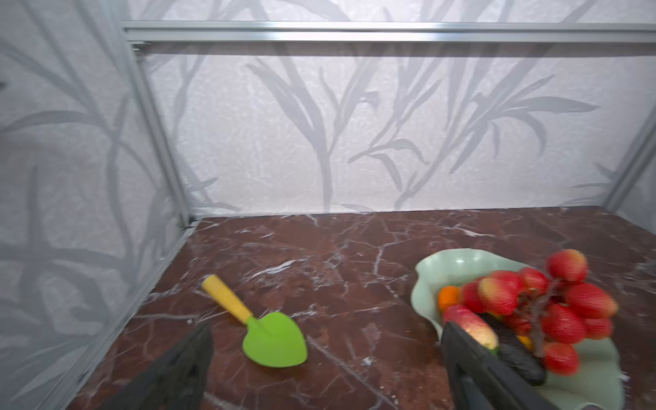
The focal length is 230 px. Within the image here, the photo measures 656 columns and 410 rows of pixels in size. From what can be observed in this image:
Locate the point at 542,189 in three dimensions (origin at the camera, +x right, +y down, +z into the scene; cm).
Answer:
(61.4, -3.9, 65.6)

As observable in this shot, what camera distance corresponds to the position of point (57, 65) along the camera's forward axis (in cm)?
35.2

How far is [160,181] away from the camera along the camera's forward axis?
0.56 meters

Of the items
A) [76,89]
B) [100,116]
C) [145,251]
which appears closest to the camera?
[76,89]

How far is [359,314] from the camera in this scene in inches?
14.80

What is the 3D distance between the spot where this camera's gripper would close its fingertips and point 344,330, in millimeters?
292

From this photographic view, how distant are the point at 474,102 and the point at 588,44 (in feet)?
0.80

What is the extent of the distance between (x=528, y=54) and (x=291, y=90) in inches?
20.74

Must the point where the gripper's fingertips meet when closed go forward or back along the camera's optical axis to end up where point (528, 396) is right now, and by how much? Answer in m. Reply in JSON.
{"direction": "back", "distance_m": 0.036}

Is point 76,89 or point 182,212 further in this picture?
point 182,212

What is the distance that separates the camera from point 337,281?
432 mm

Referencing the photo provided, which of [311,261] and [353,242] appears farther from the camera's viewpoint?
[353,242]

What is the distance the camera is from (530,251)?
0.50 m

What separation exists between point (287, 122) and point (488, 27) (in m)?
0.44

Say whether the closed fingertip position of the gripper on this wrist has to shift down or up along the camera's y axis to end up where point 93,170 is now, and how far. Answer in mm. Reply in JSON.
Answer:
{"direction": "up", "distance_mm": 106}

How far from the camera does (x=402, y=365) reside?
312mm

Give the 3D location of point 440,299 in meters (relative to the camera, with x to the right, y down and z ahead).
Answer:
(0.177, 0.139, 0.360)

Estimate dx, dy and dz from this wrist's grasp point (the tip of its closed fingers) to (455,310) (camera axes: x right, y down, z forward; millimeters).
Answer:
(171, 81, 211)

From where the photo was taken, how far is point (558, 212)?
623 millimetres

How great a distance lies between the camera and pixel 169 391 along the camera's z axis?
2.77 inches

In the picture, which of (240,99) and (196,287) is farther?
(240,99)

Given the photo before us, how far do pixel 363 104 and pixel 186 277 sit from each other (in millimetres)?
509

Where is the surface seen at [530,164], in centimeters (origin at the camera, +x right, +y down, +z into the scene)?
(55.1, -9.9, 62.4)

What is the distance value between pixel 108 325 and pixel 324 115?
0.58 metres

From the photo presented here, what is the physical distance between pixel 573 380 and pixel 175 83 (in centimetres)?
80.4

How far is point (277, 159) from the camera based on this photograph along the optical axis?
593mm

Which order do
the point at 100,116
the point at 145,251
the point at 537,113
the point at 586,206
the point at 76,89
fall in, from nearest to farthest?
the point at 76,89 < the point at 100,116 < the point at 145,251 < the point at 537,113 < the point at 586,206
